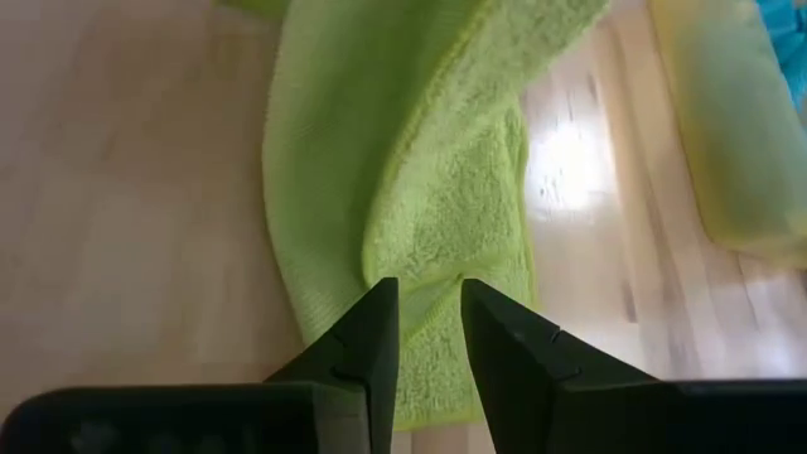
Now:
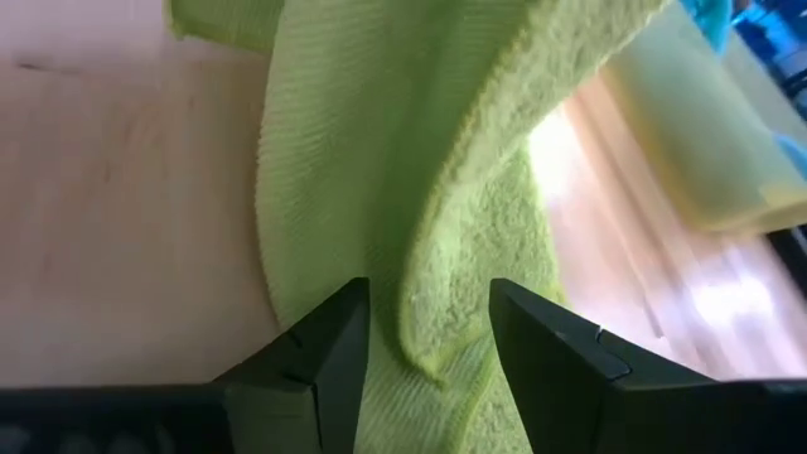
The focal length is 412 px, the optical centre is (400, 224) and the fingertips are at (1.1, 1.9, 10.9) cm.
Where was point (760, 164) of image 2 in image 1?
[795, 190]
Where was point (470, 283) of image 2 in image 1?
[433, 236]
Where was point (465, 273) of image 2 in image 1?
[429, 227]
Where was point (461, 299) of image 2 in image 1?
[422, 248]
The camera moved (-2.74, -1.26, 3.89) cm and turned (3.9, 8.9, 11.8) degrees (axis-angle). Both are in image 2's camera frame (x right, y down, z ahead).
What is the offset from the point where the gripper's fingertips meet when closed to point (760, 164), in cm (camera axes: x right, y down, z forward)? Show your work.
In image 1: (795, 190)
Lens distortion: small
Without the rotation = (795, 190) rotated by (-3.9, -8.9, -11.8) degrees = (675, 156)
Parallax in x = 675 - 760 = -85 px
Pixels from centre = 675 - 400 = 275 px
Depth = (focal length * move right - pixels from centre * move ahead) / parallax = (412 * (-2.74) - 275 * 3.89) / (-85) = (-1128.88 - 1069.75) / (-85) = -2198.63 / (-85) = 25.9 cm
Right of the camera ~ 23.0 cm
Down from the camera ~ -3.8 cm
Offset = (right, down, depth) - fingertips = (23.0, -3.8, 25.9) - (1.1, 1.9, 10.9) = (21.9, -5.7, 15.0) cm
Between the fingers? no
